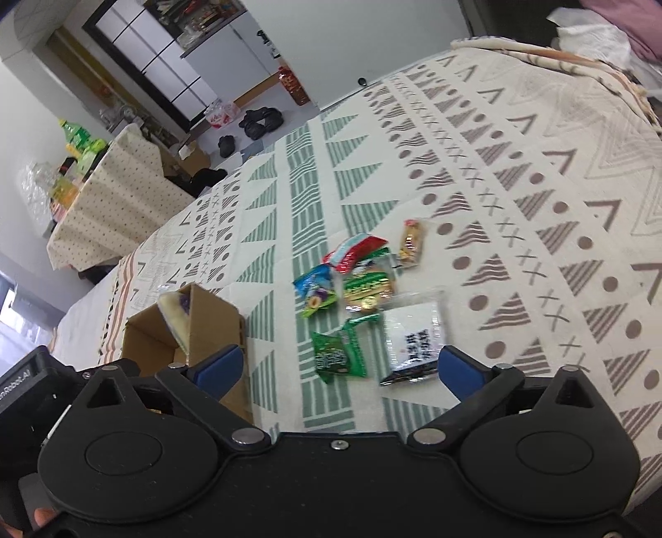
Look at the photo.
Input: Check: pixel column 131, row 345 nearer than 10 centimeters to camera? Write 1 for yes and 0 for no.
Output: 0
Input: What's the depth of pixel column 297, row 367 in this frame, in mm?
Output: roughly 304 millimeters
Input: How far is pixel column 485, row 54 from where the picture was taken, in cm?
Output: roughly 38.6 centimeters
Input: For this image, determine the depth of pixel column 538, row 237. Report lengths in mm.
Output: roughly 241 millimeters
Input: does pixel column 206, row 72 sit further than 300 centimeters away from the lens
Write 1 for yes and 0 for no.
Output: 0
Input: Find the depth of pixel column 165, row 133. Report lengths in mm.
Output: roughly 2613 millimeters
